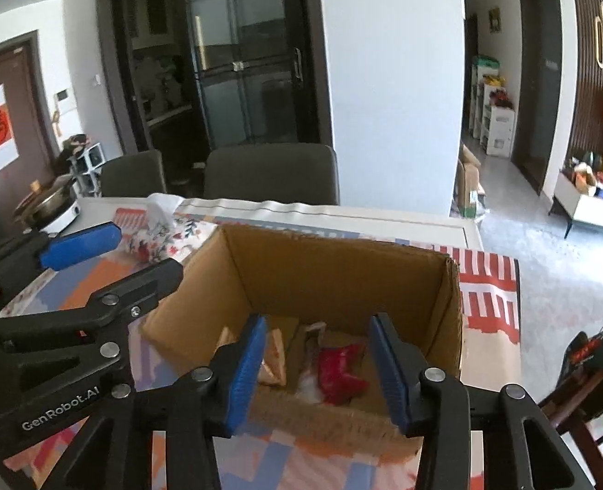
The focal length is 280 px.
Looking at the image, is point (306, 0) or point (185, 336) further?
point (306, 0)

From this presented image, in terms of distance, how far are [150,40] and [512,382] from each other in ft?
10.061

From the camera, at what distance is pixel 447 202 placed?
1267 mm

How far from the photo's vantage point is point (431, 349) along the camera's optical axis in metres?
0.234

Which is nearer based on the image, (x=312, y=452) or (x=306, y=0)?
(x=312, y=452)

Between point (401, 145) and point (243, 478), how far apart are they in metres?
1.291

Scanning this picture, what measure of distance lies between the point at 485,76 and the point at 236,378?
4071mm

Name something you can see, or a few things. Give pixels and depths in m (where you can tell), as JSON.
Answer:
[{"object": "open cardboard box", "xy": [337, 277], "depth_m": 0.273}, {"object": "floral tissue pouch", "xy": [161, 234], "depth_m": 0.477}, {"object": "red snack packet", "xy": [341, 369], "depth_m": 0.268}, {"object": "electric pot", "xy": [50, 202]}]

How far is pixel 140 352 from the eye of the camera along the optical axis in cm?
34.2

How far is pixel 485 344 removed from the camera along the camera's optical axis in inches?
11.32

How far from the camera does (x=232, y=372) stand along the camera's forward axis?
0.079 m

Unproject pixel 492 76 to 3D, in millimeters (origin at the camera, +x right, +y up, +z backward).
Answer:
(2370, 2134, -2512)

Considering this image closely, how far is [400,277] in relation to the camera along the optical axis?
24.3cm

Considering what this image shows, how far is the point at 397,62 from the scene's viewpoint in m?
0.955

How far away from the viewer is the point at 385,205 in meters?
1.386

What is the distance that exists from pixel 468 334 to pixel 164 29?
10.438 feet

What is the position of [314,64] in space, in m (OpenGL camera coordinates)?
(0.048, 0.782, -1.055)

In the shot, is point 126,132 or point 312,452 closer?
point 312,452
